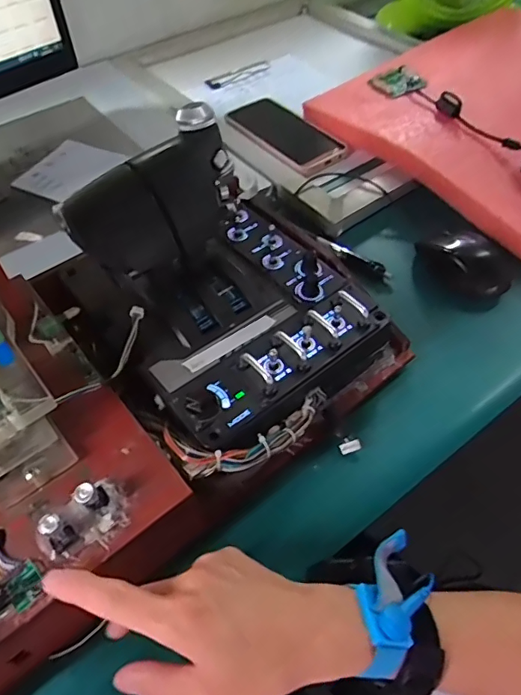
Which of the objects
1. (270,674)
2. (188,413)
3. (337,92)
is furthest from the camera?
(337,92)

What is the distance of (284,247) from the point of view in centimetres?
44.6

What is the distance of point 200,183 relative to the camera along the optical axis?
401 millimetres

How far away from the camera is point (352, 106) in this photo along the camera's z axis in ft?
2.13

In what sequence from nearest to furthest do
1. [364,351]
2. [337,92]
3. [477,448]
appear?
1. [364,351]
2. [337,92]
3. [477,448]

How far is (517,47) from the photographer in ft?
2.54

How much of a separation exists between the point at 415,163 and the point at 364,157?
73 mm

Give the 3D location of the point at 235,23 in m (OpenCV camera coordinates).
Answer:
(-0.042, -0.540, 0.836)

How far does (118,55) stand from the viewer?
768mm

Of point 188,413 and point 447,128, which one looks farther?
point 447,128

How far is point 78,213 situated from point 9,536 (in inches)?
8.94

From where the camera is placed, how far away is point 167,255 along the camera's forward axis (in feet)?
1.29

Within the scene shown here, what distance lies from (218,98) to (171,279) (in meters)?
0.45

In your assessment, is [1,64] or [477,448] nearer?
[1,64]

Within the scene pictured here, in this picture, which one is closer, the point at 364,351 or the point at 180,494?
the point at 180,494

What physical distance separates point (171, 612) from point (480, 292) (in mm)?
396

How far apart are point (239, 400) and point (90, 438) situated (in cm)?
10.1

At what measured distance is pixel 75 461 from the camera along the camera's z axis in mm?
313

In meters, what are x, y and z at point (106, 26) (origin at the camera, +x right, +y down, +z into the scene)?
(-0.231, -0.483, 0.754)

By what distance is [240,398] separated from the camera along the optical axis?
1.139ft

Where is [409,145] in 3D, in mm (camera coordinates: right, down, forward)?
(172, -233, 579)

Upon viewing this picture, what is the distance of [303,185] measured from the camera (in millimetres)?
569

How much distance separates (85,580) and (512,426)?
107.3 centimetres
